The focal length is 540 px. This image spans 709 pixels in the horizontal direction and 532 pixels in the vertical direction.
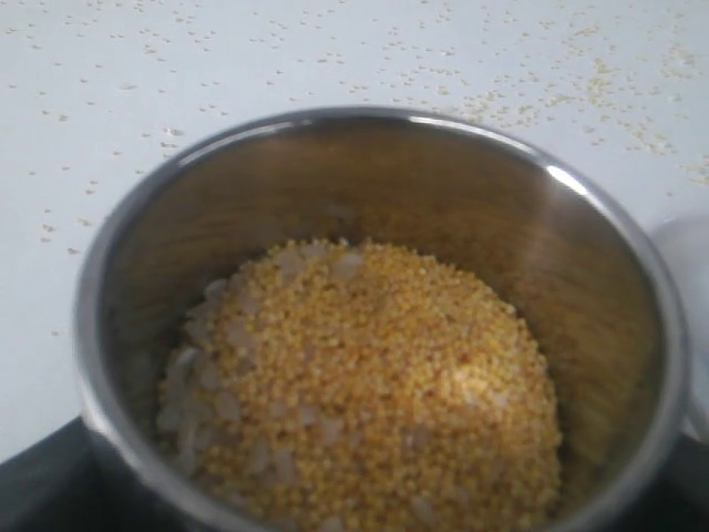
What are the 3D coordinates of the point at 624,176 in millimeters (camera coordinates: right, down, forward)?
(94, -22, 190)

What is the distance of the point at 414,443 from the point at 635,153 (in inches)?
6.45

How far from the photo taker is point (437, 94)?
0.735ft

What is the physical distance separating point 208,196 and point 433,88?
151 mm

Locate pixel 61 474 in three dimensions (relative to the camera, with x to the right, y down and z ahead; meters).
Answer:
(-0.033, 0.027, 0.063)

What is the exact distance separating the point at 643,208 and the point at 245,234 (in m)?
0.135

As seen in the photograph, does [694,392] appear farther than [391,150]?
Yes

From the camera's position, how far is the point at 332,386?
96mm

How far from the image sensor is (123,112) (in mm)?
213

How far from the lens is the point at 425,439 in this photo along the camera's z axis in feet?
0.263

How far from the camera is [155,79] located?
228 millimetres

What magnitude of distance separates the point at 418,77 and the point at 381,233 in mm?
133

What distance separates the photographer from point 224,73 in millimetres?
232

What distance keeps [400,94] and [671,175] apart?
0.104 meters

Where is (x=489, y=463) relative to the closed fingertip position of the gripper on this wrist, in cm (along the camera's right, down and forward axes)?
(2.1, 0.5, -2.9)

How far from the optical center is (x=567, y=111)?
21.6 centimetres

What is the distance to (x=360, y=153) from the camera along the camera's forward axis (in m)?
0.108

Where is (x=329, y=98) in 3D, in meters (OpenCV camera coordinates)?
(-0.010, -0.058, 0.221)

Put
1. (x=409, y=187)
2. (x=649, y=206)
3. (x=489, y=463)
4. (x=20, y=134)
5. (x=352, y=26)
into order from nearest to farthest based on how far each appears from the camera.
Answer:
(x=489, y=463), (x=409, y=187), (x=649, y=206), (x=20, y=134), (x=352, y=26)

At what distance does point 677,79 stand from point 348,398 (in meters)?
0.216

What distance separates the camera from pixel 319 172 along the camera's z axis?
0.362ft

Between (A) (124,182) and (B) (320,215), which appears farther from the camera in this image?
(A) (124,182)

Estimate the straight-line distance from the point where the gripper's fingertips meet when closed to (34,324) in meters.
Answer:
0.092

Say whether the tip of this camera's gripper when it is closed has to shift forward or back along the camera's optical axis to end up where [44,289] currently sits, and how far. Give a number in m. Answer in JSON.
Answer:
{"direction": "forward", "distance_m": 0.036}

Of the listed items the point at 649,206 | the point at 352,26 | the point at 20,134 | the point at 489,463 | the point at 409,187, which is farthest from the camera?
the point at 352,26

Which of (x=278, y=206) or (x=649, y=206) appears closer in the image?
(x=278, y=206)

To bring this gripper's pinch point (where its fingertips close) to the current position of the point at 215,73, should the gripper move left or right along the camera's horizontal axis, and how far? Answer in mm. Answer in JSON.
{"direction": "left", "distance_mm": 60}
